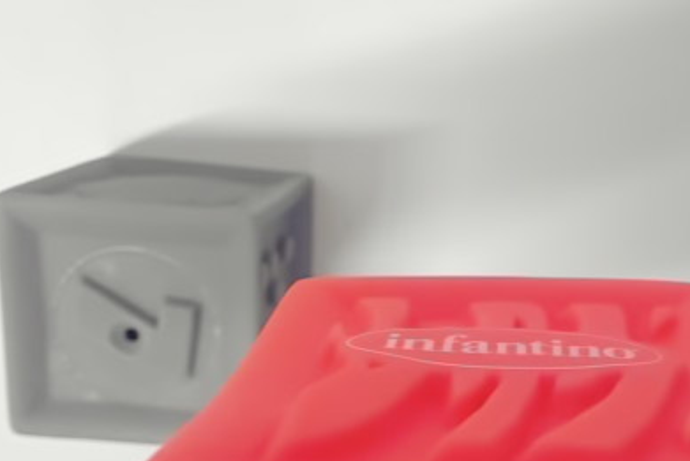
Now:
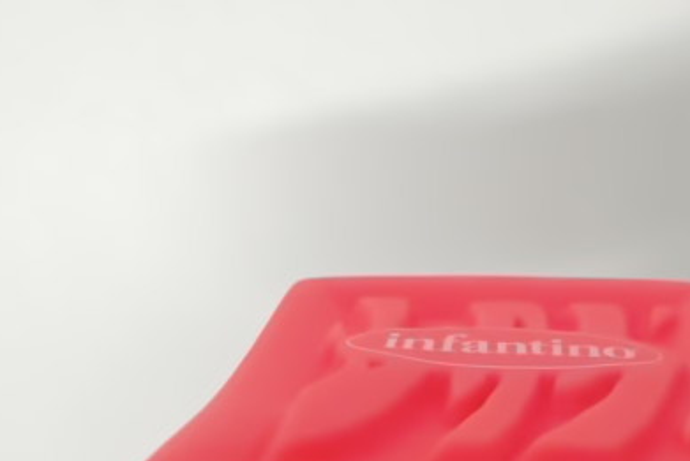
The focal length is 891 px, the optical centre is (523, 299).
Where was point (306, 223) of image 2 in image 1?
out of view
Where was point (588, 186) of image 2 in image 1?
out of view
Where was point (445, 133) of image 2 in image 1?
out of view
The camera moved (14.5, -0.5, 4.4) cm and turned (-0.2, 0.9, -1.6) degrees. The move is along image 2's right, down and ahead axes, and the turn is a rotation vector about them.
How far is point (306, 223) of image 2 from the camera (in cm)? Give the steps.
In image 1: out of view, so can't triangulate
Estimated depth ≈ 19.4 cm
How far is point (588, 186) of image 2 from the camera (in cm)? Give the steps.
In image 1: out of view, so can't triangulate
Estimated depth ≈ 19.2 cm
